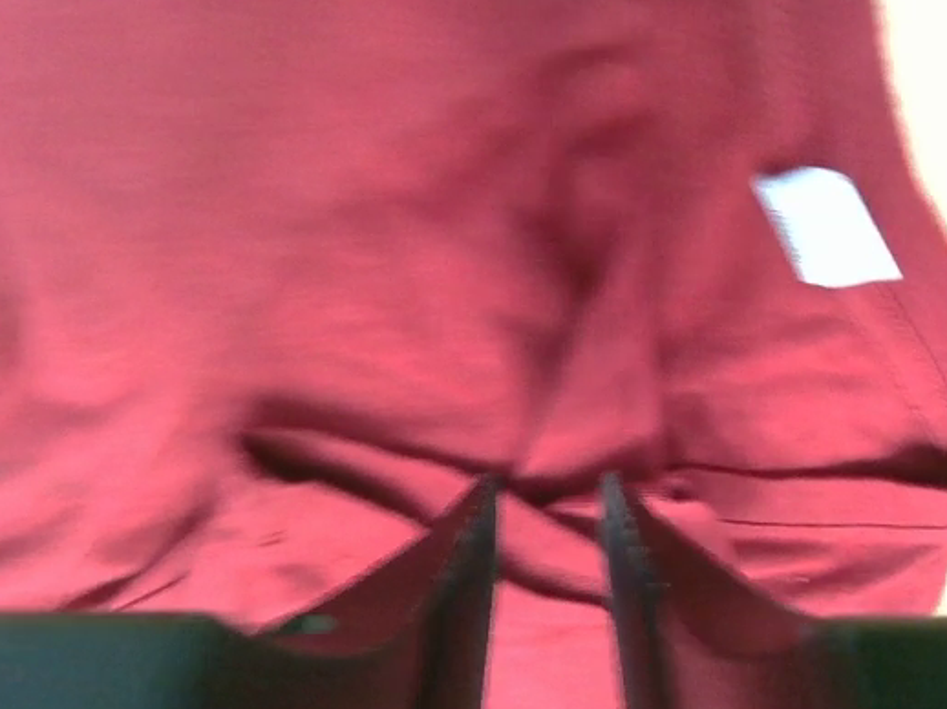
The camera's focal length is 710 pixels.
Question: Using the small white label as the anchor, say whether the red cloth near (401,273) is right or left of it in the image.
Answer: left

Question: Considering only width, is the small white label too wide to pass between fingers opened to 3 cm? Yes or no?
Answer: no

